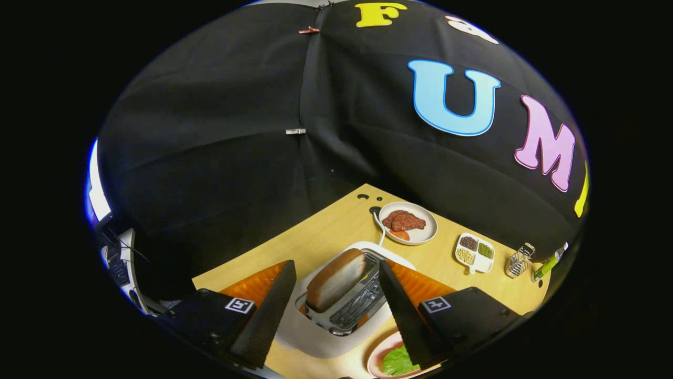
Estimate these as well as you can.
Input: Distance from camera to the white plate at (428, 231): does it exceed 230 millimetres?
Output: yes
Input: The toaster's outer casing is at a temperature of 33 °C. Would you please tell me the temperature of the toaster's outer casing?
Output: 33 °C
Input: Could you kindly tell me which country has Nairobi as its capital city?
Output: Kenya
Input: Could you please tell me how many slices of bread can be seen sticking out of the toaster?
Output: One slice
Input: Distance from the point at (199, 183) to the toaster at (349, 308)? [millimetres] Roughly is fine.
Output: about 662 millimetres
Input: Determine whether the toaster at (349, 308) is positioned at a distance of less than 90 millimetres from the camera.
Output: no
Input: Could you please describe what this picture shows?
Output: A two-fingered gripper is held over a light wooden table with a toaster holding bread, dishes of food and a wire holder, in front of a black cloth decorated with colourful letters.
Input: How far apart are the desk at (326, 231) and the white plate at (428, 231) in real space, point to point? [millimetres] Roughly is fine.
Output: about 320 millimetres
